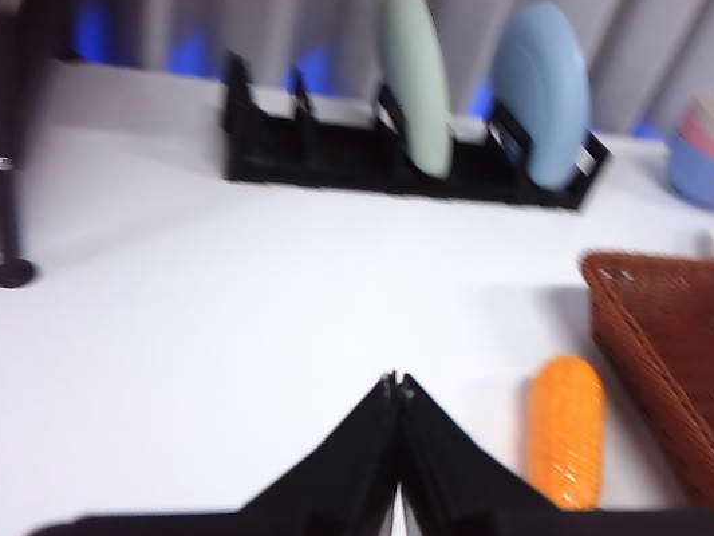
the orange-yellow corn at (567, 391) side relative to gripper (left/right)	Right
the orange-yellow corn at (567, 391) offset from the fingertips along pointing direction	23.1 centimeters
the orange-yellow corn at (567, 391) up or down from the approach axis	Down
